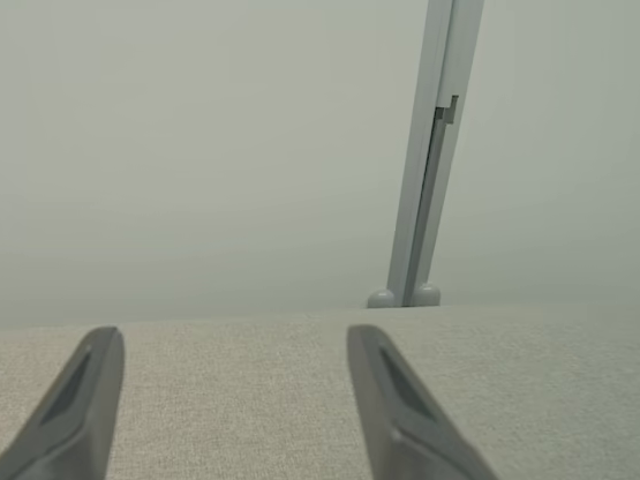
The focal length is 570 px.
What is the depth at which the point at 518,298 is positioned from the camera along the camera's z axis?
0.874m

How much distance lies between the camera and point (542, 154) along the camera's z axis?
0.795 metres

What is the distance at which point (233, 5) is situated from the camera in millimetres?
624

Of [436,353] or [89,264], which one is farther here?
[89,264]

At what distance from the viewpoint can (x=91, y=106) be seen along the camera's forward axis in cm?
61.6

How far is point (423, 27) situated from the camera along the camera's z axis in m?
0.690

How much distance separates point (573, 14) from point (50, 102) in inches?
24.57

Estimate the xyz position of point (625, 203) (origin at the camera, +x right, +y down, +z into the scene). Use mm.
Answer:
(431, -49, 854)

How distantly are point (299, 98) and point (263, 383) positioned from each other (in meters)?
0.411

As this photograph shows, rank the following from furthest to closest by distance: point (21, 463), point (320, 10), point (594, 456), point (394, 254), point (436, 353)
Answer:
point (394, 254), point (320, 10), point (436, 353), point (594, 456), point (21, 463)

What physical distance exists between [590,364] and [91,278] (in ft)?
1.804

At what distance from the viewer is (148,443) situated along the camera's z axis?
29.5 cm

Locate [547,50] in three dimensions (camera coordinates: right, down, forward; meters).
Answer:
(0.275, -0.230, 0.745)

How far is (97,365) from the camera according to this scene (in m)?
0.088

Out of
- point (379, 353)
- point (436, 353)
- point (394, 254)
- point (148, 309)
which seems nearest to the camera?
point (379, 353)

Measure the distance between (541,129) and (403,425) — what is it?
770 mm

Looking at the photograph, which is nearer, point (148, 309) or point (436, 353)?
point (436, 353)

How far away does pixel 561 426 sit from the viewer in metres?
0.339

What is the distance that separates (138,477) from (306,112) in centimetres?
50.2

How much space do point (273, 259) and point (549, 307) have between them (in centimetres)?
34.5

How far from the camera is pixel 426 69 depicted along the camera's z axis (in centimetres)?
71.0

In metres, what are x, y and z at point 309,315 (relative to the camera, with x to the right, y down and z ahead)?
(-0.008, 0.061, 0.457)

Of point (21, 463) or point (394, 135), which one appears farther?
point (394, 135)
